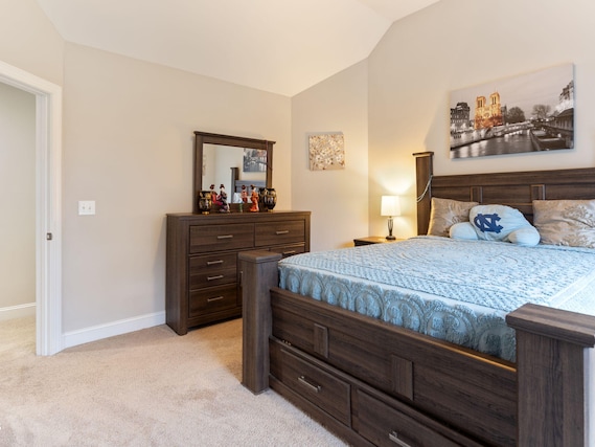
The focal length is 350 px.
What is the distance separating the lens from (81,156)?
277 centimetres

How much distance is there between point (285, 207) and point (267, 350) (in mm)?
2453

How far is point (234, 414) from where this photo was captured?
186 cm

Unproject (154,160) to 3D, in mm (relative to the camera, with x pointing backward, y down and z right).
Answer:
(-3178, -572, -1305)

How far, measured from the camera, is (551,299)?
4.02ft

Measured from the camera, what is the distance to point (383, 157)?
3.92 meters

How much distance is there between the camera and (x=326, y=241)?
424 cm

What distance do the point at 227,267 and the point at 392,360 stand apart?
213cm

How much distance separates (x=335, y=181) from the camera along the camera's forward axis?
4163mm

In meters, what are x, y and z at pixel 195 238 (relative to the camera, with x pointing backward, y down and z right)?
(-3.01, 0.13, -0.88)

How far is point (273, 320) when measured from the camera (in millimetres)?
2045

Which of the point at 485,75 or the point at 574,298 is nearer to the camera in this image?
the point at 574,298

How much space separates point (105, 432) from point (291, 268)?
1.22 meters

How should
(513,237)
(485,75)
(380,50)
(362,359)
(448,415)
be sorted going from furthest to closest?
(380,50)
(485,75)
(513,237)
(362,359)
(448,415)

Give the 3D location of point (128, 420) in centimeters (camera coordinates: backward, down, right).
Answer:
(-181, 102, -88)

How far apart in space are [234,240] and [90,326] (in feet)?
4.48

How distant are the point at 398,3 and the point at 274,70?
1413 mm

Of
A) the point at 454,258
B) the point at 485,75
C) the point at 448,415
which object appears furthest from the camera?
the point at 485,75

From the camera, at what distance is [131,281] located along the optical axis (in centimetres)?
309

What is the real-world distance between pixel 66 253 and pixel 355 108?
324 centimetres

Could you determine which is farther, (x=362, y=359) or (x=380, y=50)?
(x=380, y=50)

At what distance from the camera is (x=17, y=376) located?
227cm
